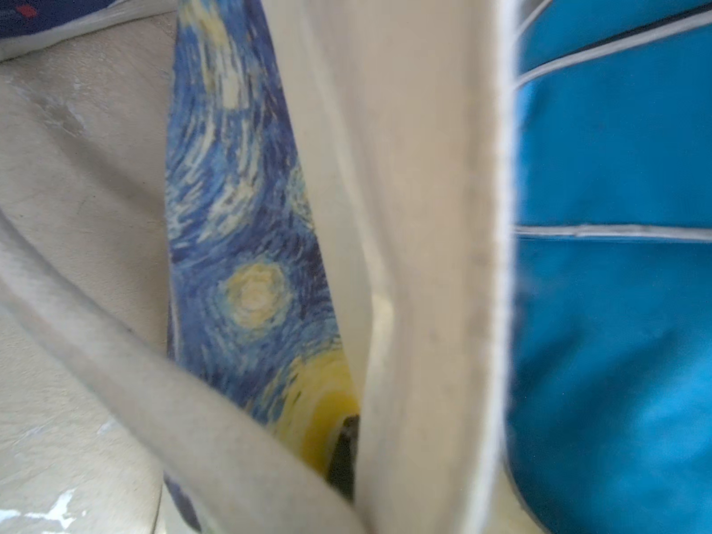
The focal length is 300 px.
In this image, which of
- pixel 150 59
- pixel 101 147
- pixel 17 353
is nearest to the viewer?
pixel 17 353

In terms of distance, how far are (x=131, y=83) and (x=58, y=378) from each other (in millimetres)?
182

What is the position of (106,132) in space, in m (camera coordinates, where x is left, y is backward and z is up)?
(0.162, -0.197, 0.082)

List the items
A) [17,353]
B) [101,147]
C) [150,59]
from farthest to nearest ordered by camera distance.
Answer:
[150,59] > [101,147] > [17,353]

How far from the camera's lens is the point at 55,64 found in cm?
18.3

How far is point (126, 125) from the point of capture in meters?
0.205

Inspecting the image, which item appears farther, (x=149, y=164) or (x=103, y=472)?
(x=149, y=164)

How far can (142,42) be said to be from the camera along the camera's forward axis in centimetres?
21.8

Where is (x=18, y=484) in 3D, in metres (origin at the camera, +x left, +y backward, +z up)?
(0.166, -0.155, -0.101)

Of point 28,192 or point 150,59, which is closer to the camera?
point 28,192

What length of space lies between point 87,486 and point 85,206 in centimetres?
14.9

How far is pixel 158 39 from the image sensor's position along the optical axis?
22.6cm

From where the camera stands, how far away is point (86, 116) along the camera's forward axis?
19.1 cm

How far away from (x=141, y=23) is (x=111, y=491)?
29.1cm

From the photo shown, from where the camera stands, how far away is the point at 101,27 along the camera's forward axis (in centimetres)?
19.9

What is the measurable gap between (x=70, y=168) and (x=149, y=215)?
0.045m

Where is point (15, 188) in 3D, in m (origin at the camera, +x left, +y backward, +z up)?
(0.184, -0.166, 0.040)

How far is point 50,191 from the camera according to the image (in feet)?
0.575

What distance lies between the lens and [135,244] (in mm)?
201

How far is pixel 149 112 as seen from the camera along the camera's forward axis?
0.216m

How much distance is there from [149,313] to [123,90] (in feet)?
0.473

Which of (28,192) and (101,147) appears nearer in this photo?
(28,192)

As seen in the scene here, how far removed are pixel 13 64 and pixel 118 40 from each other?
0.061 metres
